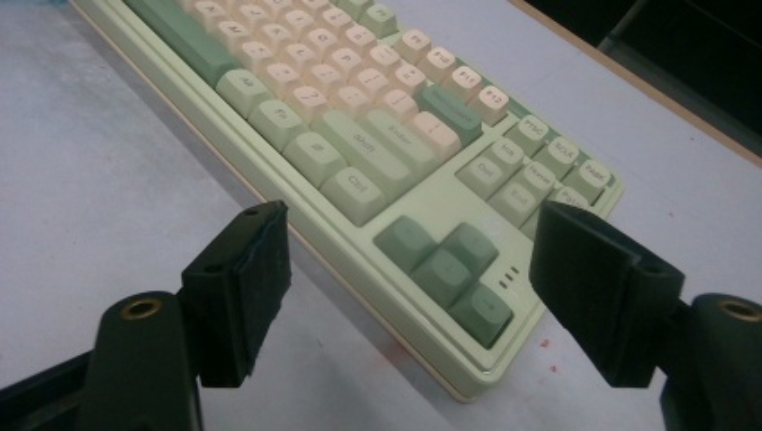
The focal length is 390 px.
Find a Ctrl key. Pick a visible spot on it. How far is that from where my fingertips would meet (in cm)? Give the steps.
Where the fingertips would meet: pixel (411, 238), depth ≈ 11.2 cm
Ctrl key: pixel (351, 191), depth ≈ 15.3 cm
Forward = object depth - fingertip depth = 15.3 - 11.2 = 4.1 cm
Right of the fingertips ≈ -2.0 cm
Down from the fingertips ≈ -1.6 cm
Straight-line distance = √(forward² + right² + down²) = √(4.1² + (-2.0)² + (-1.6)²) = 4.8 cm
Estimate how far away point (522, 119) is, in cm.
22.2
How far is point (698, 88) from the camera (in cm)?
133.1
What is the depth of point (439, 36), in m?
0.321
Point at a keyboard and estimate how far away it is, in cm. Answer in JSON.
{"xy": [360, 126], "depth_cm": 18.1}
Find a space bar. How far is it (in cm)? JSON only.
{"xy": [200, 49], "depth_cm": 17.7}
